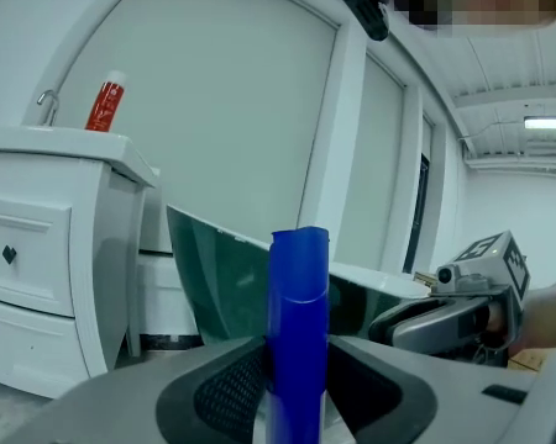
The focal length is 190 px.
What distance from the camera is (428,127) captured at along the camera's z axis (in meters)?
2.051

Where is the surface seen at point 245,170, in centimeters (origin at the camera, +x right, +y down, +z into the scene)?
(-18.8, -29.4, 105.7)

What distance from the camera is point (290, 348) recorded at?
0.286 feet

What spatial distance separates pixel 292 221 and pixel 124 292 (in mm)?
975

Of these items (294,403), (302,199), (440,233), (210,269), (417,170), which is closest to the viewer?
(294,403)

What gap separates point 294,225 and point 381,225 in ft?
3.074

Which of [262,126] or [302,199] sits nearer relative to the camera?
[262,126]

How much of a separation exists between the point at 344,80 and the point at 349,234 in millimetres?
1166

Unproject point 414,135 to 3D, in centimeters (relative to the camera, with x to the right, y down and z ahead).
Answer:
(137.9, -94.2, 157.7)

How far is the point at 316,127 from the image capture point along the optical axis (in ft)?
4.094

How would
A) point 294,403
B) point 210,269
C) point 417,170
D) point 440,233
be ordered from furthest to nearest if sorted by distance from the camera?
point 440,233 → point 417,170 → point 210,269 → point 294,403

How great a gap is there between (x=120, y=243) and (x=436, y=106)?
3.254 m

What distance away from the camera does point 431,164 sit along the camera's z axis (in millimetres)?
2081

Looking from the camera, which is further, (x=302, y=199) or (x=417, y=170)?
(x=417, y=170)

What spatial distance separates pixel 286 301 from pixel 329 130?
1278 mm

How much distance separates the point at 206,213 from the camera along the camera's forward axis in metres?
0.977

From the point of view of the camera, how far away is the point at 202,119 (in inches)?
36.65

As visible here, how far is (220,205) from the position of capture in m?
1.009

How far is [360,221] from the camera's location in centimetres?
146.9

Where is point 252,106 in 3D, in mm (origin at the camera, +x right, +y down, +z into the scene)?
(-158, -695, 1045)

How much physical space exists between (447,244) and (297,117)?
274.8 cm

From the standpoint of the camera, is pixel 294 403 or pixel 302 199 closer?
pixel 294 403

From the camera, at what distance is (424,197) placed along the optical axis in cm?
211.6
